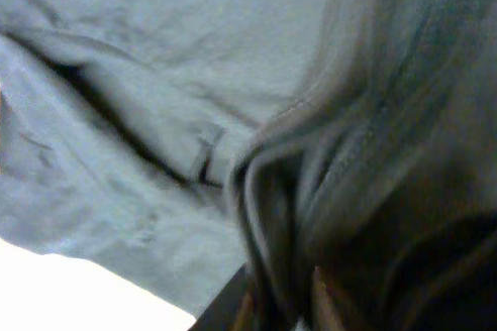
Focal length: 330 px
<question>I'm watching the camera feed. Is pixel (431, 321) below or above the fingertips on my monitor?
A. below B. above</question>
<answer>A</answer>
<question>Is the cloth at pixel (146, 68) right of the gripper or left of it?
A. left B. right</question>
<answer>A</answer>
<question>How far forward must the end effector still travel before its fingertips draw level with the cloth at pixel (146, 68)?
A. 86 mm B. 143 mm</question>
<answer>B</answer>
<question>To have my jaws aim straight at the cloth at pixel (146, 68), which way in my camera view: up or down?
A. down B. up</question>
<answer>B</answer>
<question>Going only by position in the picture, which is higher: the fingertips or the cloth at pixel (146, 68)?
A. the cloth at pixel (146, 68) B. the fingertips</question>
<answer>A</answer>
